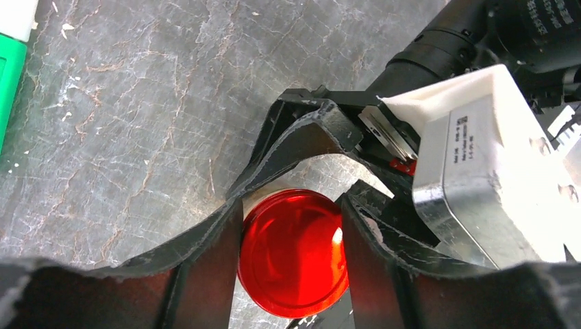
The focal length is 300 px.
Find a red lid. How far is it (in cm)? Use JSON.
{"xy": [291, 266], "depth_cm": 14.4}
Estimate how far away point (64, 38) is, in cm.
24.6
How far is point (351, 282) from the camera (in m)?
0.136
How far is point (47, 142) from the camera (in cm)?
25.2
